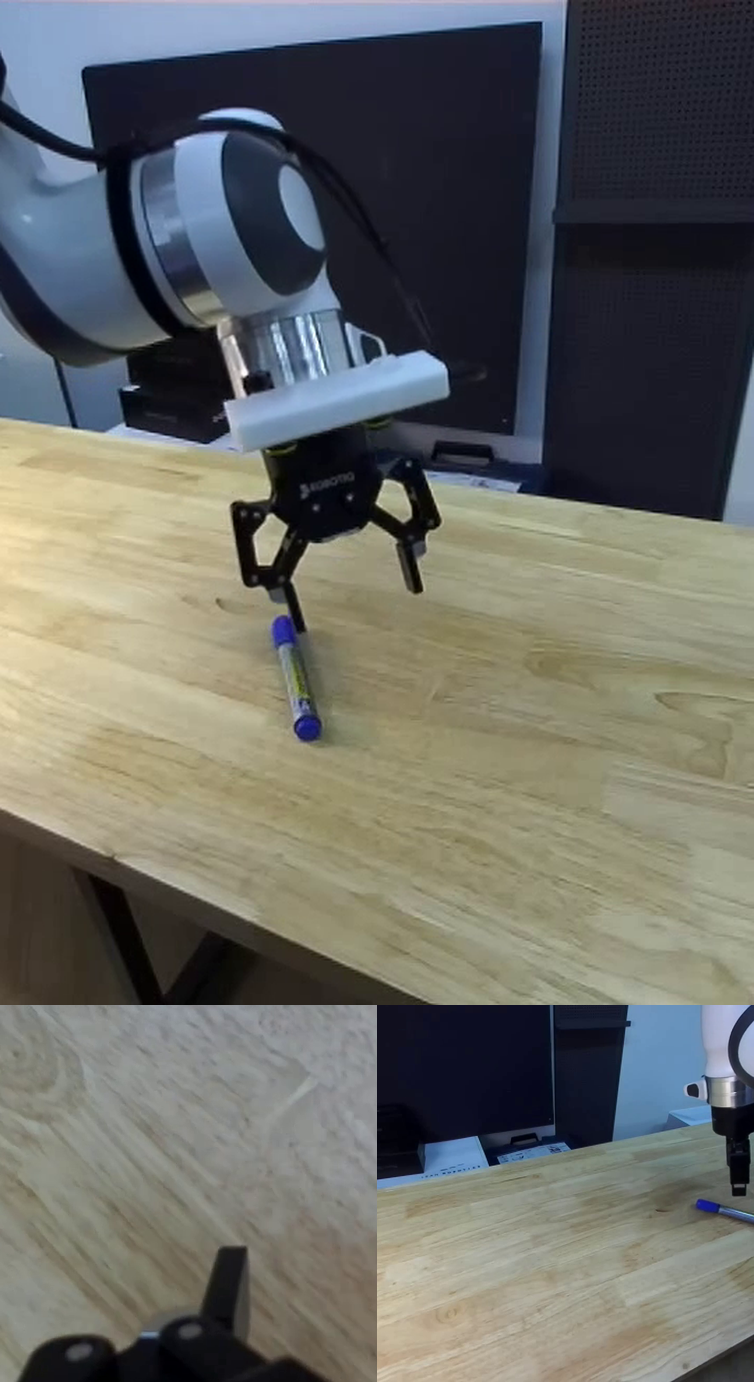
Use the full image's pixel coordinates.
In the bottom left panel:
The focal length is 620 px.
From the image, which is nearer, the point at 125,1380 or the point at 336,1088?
the point at 125,1380

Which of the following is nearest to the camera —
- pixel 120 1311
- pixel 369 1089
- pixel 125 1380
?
pixel 125 1380

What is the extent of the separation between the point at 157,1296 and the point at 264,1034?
9.7cm

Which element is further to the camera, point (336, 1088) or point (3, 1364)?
point (3, 1364)

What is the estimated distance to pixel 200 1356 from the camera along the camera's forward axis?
11.0cm

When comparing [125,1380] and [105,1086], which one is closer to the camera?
[125,1380]

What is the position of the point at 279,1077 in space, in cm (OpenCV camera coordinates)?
(3.1, -3.9, 20.9)

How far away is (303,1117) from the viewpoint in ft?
0.678

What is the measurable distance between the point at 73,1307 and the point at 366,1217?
0.347ft

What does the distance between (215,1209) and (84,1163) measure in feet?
0.159

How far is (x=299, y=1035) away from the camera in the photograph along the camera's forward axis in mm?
207

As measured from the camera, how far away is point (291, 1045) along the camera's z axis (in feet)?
0.682

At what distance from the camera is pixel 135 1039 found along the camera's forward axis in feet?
0.727

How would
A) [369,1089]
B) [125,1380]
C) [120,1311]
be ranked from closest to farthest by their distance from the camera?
[125,1380]
[369,1089]
[120,1311]

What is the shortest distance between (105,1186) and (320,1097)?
0.080m

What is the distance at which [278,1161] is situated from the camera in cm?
20.9

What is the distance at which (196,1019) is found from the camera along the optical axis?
0.216m

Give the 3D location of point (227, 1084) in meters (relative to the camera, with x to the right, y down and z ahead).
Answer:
(0.014, -0.037, 0.213)

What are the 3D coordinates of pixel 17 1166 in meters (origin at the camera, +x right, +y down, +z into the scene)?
(-0.058, -0.009, 0.232)

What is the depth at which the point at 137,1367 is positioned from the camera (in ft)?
0.381

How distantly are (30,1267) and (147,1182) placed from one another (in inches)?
2.02

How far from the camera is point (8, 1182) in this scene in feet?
0.765
